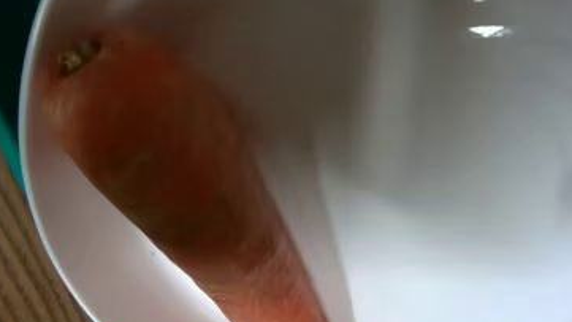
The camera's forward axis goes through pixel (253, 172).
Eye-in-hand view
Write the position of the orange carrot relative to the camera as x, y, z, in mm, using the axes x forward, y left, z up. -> (83, 18, 9)
